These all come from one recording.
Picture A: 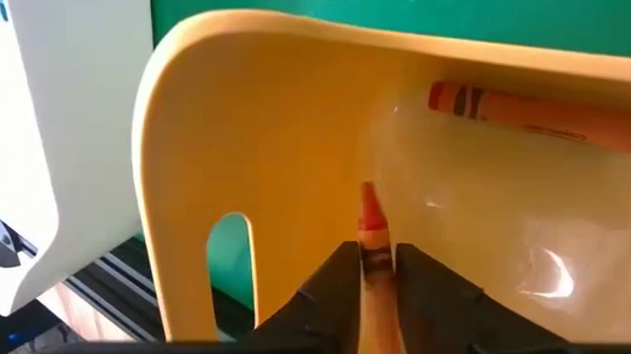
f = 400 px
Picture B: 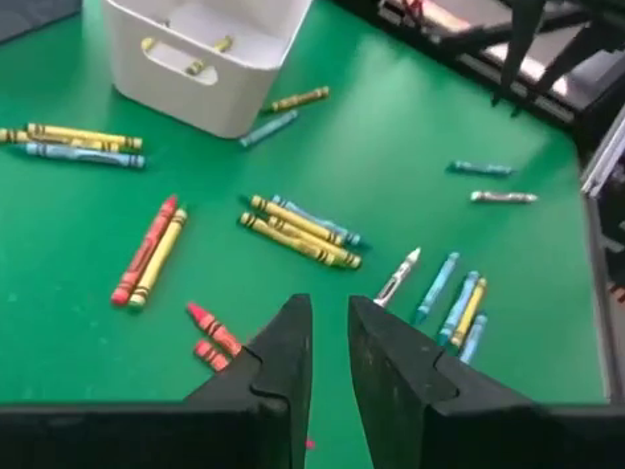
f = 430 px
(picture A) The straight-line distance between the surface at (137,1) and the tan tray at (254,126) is 11.6 centimetres.
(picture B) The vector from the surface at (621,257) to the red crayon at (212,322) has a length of 72.1 centimetres.
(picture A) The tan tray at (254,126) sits 9.3 centimetres from the camera.
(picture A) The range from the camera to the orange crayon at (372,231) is 9.6 centimetres.
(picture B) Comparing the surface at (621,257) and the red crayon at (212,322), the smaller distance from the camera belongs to the red crayon at (212,322).
